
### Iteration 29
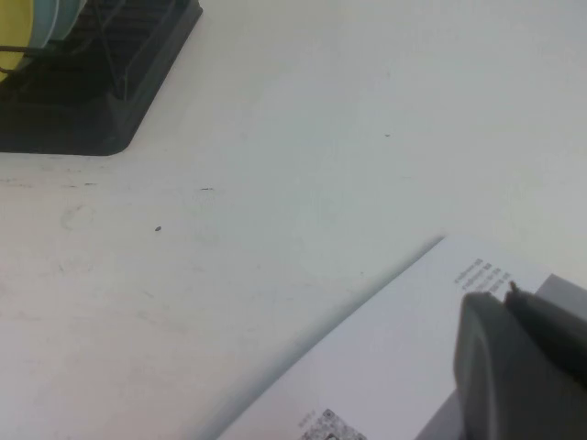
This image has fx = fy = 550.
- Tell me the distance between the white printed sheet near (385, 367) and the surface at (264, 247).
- roughly 4.2 inches

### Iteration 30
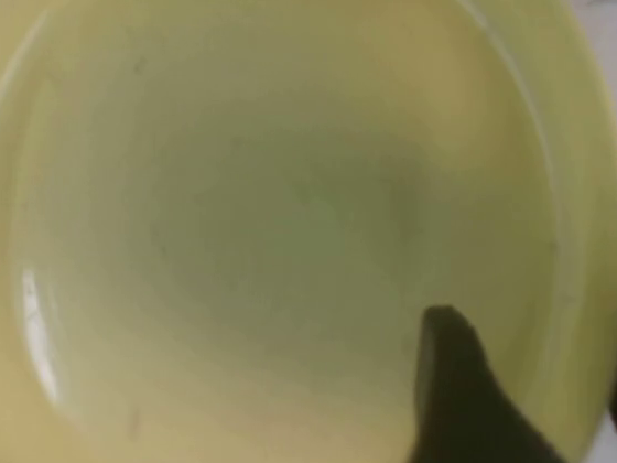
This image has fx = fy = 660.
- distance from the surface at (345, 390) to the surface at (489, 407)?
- roughly 3.5 inches

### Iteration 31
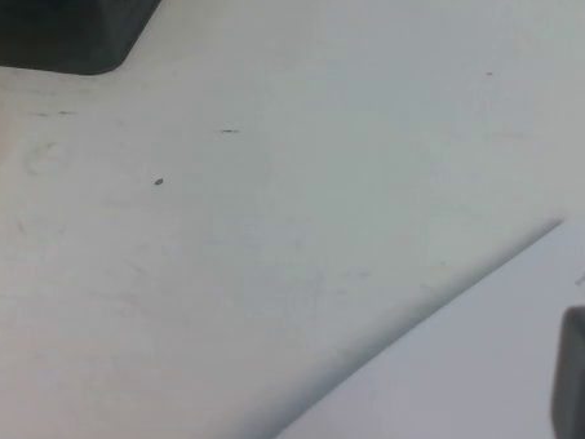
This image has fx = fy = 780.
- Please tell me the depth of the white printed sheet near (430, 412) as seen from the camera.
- roughly 9.8 inches
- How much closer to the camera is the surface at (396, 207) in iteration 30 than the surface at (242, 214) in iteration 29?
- 7.5 inches
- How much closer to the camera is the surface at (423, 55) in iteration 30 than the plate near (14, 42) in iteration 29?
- 10.4 inches
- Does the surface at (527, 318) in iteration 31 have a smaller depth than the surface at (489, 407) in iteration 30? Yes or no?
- no
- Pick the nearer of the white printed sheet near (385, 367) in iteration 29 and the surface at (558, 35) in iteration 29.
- the white printed sheet near (385, 367) in iteration 29
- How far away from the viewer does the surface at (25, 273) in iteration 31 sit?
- roughly 11.9 inches
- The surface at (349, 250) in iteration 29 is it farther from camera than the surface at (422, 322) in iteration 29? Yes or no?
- yes
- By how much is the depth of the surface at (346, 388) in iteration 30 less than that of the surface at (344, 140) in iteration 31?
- 7.9 inches
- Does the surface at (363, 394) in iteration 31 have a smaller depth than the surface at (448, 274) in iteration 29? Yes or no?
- yes
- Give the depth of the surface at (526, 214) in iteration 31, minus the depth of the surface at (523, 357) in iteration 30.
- 6.9 inches
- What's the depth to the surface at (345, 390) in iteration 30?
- roughly 6.6 inches
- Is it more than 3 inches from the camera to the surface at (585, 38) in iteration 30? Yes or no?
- yes
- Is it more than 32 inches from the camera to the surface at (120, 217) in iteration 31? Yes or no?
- no
